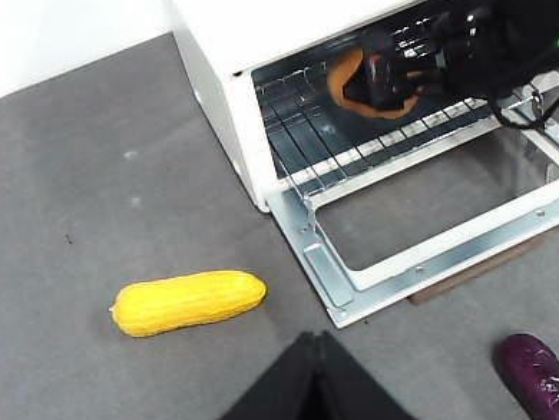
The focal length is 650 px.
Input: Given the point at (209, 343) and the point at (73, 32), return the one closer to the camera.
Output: It looks like the point at (209, 343) is nearer.
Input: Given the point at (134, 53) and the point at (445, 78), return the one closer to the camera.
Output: It looks like the point at (445, 78) is nearer.
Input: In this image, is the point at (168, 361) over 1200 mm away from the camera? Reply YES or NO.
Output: NO.
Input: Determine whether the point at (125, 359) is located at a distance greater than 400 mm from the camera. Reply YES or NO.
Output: YES.
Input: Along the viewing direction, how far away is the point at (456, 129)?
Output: About 634 mm.
